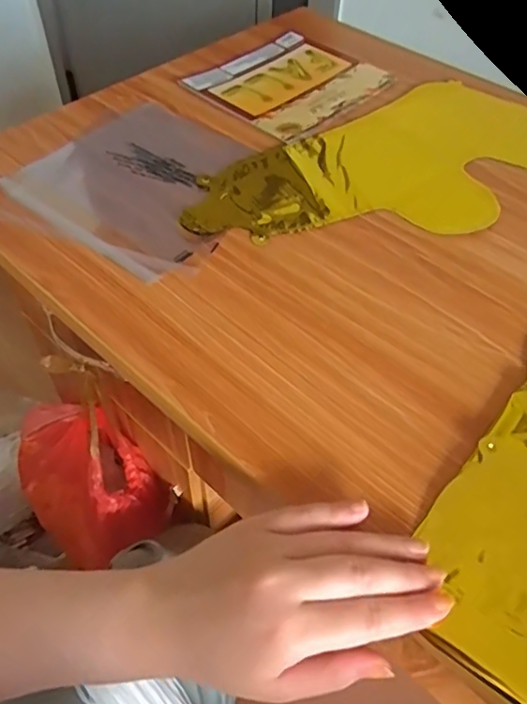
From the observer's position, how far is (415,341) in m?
0.407

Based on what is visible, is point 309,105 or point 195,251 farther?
point 309,105

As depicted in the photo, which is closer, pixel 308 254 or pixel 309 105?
pixel 308 254

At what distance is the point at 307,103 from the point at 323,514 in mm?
457

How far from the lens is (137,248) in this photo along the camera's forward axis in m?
0.456

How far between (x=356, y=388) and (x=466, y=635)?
158 millimetres

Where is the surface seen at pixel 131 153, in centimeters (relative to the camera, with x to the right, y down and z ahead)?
(-12.6, -19.0, 53.6)

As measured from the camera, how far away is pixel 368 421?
14.34 inches

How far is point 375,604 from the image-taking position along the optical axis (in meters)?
0.273

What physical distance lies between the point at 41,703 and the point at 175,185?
16.98 inches

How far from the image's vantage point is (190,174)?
0.522m

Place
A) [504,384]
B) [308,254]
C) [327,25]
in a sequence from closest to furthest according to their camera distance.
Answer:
[504,384] < [308,254] < [327,25]

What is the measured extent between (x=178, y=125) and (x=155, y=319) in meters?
0.242

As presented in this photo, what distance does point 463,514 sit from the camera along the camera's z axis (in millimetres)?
320

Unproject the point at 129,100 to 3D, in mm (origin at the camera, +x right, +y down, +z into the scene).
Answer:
(-145, -272, 607)

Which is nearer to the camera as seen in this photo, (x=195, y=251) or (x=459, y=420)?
(x=459, y=420)

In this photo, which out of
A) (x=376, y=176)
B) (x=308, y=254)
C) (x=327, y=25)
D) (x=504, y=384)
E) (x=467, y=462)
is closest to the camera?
(x=467, y=462)

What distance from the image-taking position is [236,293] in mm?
424

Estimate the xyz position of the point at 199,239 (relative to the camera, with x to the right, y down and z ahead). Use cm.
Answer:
(-5.3, -9.3, 46.5)

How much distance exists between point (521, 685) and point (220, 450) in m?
0.197

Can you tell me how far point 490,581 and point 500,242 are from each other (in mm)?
286

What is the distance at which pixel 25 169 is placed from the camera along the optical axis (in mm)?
512

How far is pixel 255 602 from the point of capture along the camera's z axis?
26.9 centimetres
